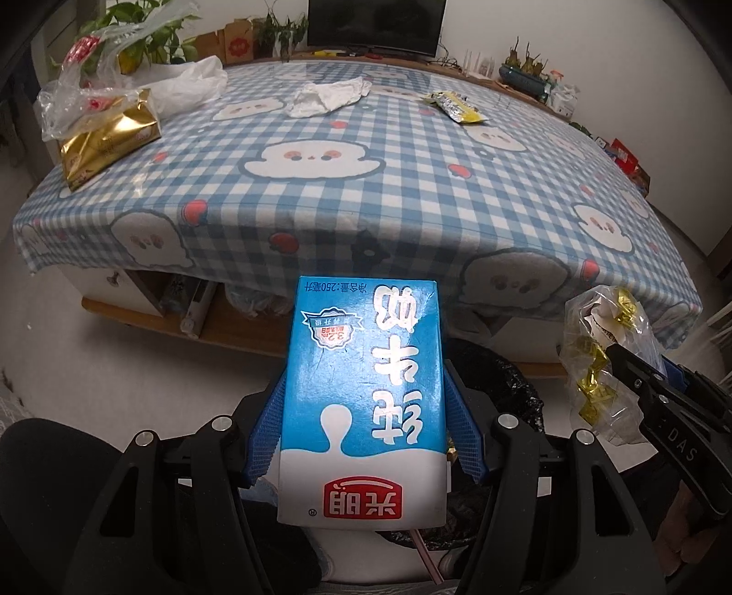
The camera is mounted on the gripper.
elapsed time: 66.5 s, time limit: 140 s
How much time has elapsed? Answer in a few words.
66.5 s
How far from the black liner near <503, 380> is the checked tablecloth near <411, 182>?
29 centimetres
Is the yellow snack wrapper near <457, 107> in excess of 20 centimetres from the lens? Return a boolean.
true
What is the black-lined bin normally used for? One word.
Trash
how far between the yellow snack wrapper near <457, 107> and the point at <514, 519>
45 centimetres
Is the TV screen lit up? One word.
No
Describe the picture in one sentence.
A gripper holds a blue-and-white milk carton in front of a table with a blue checked cloth, with wrappers and a tissue on top and a TV and plants behind.
